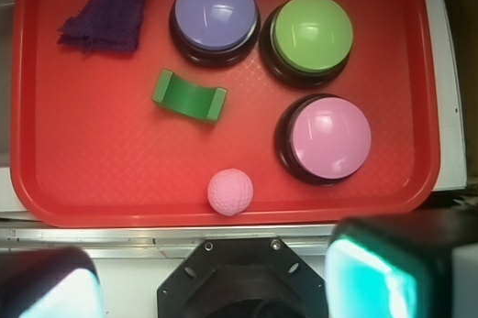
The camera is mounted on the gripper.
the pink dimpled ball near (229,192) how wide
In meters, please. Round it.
0.04 m.
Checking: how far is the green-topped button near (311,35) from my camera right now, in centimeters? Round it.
28 cm.
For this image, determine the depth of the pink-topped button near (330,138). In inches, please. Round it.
11 in.
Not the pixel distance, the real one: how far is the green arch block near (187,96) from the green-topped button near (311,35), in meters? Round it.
0.13 m.
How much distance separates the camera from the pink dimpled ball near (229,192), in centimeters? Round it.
28 cm.
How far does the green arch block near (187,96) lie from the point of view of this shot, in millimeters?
291 mm.
